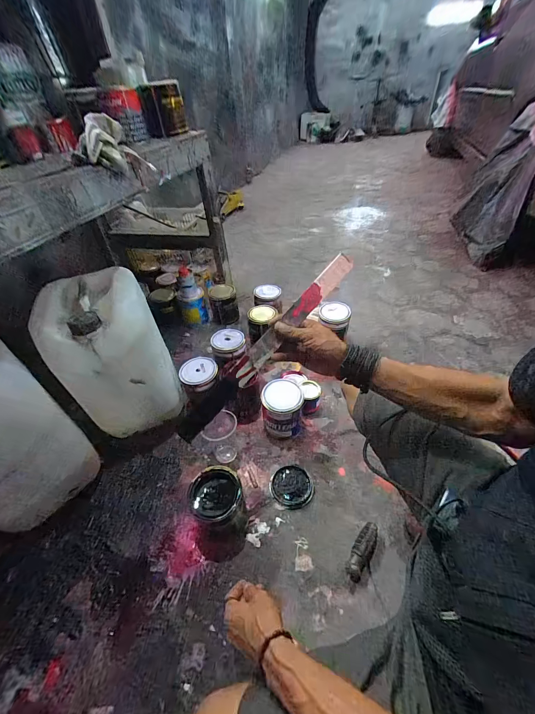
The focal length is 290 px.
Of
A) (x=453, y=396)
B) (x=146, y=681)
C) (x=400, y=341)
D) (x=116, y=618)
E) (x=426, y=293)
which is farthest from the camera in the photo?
(x=426, y=293)

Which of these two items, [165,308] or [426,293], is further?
[426,293]

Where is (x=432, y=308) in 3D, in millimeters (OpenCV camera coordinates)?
(699, -205, 1237)

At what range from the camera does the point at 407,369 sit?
465 millimetres

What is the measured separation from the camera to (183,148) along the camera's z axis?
0.903 meters

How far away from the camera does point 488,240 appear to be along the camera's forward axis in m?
1.466

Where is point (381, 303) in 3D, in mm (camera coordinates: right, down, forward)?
(496, -231, 1270)

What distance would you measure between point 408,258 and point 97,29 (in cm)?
149.0

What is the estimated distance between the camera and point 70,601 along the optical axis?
0.574 metres

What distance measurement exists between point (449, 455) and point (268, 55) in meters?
2.636

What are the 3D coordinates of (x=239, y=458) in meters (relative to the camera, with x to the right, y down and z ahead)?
(-0.073, 0.266, 0.770)

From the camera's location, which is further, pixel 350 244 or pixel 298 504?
pixel 350 244

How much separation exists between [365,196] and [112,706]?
281.8 cm

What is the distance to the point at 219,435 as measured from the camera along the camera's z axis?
81.7 cm

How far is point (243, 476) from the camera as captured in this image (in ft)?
2.404

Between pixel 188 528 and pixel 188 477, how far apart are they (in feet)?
0.396

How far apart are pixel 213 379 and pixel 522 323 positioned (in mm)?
1189

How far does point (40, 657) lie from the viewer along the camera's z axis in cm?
52.2

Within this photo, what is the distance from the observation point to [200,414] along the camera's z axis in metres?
0.828

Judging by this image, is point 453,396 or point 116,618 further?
point 116,618

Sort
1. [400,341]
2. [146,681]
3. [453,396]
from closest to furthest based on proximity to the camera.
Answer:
[453,396] → [146,681] → [400,341]

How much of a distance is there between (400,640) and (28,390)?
28.41 inches

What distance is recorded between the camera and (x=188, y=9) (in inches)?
62.43
